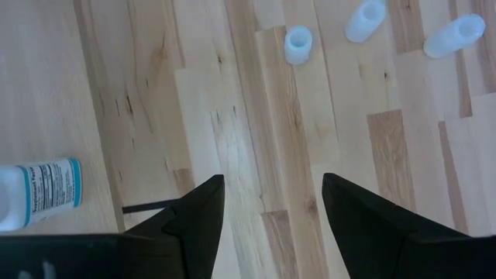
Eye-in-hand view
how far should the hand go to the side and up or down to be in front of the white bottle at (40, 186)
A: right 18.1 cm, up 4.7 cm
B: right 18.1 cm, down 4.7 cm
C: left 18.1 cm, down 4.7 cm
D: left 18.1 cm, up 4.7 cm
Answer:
C
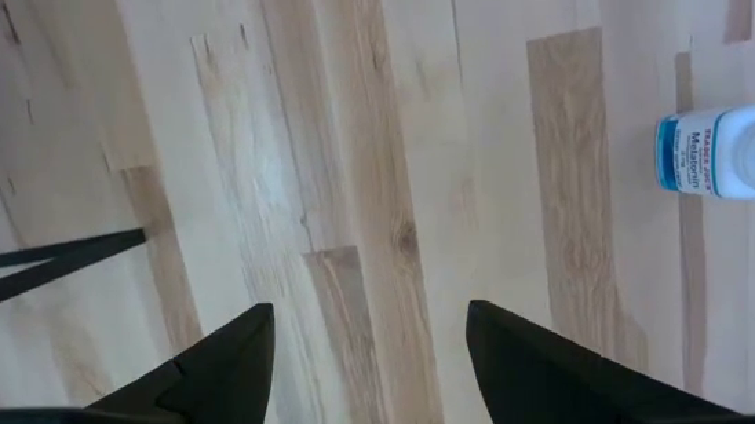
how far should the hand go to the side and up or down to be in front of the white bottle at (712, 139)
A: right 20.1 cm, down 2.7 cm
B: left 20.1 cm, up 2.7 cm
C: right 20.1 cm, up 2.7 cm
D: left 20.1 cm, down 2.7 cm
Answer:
C
